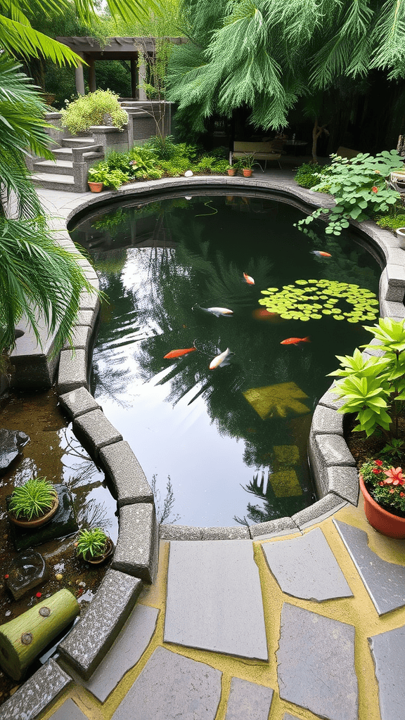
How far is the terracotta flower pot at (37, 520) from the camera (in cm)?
235.9
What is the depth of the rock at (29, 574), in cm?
220.3
